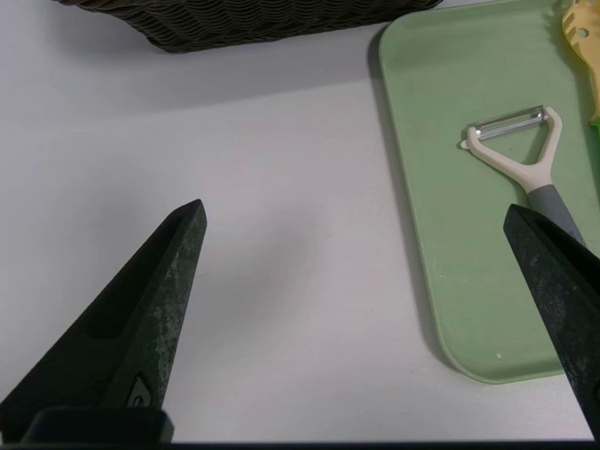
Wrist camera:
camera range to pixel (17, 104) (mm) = 327
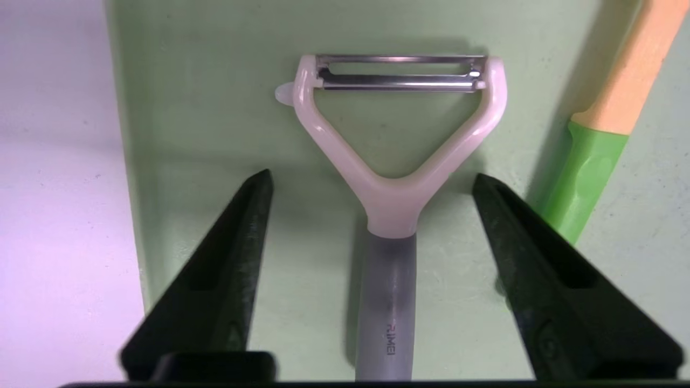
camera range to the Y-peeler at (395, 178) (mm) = 123
